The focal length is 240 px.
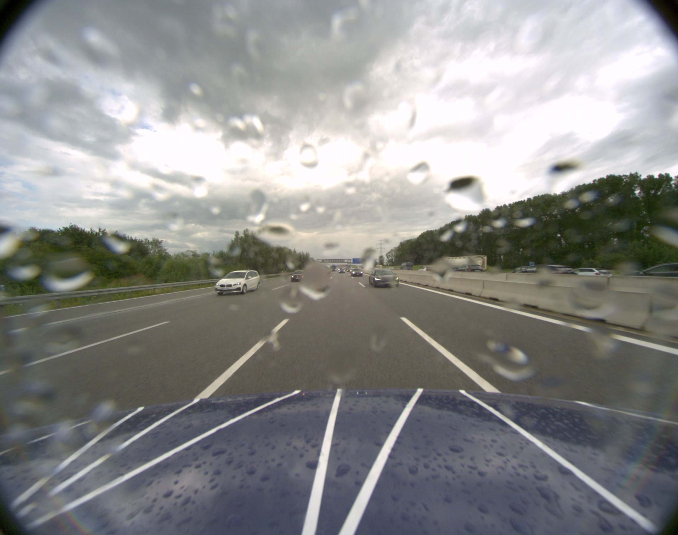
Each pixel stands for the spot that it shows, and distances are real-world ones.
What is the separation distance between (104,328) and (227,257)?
34580mm

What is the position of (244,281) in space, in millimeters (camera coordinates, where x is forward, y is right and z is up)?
(16118, -6464, -758)

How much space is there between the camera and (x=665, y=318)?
4862mm

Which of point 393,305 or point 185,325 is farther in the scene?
point 393,305

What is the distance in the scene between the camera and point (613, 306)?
5834mm

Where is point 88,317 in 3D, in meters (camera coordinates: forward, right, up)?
(9.27, -9.82, -1.85)

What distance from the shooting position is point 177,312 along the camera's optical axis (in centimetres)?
999

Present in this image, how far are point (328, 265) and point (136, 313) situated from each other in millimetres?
64436

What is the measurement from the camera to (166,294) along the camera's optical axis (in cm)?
1896

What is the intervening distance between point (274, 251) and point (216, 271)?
2663 cm

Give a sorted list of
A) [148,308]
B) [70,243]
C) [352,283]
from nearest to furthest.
[148,308] < [352,283] < [70,243]

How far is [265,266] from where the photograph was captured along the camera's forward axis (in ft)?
161

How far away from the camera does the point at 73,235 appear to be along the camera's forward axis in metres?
43.2

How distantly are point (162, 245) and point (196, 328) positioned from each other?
91.2 meters

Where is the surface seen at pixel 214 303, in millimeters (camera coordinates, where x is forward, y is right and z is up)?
(12401, -6550, -1752)

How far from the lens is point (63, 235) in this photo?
4228cm

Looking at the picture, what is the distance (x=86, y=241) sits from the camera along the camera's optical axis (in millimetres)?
44211

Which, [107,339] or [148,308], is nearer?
[107,339]

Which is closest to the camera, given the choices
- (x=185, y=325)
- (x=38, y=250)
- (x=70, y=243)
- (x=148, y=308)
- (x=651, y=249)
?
(x=185, y=325)

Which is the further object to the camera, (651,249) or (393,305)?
(651,249)

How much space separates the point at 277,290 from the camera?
751 inches

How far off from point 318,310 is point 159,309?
768 centimetres

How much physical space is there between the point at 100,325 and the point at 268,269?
43.4 metres
